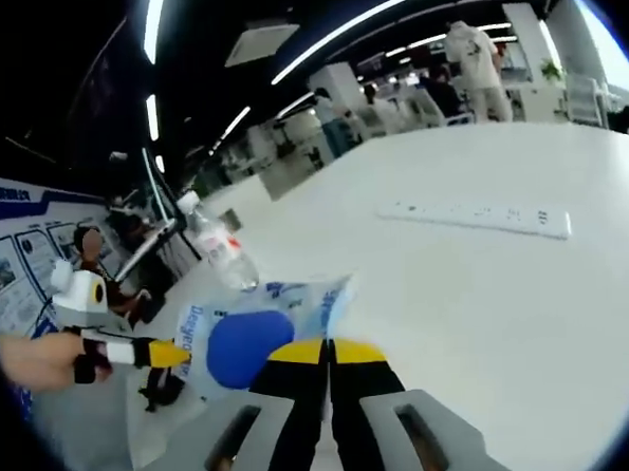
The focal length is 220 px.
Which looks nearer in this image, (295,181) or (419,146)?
(419,146)

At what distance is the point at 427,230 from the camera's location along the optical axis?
26.8 centimetres

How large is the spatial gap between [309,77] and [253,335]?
6.426 metres

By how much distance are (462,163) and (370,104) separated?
8.567ft

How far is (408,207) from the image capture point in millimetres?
334

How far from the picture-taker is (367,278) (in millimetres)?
252

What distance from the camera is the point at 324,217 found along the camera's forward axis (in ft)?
1.503

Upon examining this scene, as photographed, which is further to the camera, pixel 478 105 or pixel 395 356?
pixel 478 105

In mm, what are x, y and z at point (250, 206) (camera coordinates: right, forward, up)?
(-603, 2028, 272)

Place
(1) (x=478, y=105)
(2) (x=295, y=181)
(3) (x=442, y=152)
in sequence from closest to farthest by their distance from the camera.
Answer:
(3) (x=442, y=152)
(1) (x=478, y=105)
(2) (x=295, y=181)

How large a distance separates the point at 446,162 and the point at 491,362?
1.415 ft

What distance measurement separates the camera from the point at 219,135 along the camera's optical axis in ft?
16.289

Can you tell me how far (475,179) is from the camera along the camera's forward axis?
307 millimetres

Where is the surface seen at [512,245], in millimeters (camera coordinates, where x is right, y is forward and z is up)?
(213, 172, -10)

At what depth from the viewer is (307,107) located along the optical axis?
5.223m

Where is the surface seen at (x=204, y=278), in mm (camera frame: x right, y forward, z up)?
(-266, 489, -102)

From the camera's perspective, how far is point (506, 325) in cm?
11.9

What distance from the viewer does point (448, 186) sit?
32.9 centimetres

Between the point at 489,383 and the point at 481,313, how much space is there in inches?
2.58

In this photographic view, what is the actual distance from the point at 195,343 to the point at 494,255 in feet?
1.097

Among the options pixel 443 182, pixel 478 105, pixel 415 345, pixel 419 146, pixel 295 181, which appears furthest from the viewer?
pixel 295 181

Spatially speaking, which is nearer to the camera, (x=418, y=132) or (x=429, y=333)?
(x=429, y=333)

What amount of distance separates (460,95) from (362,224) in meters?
2.270
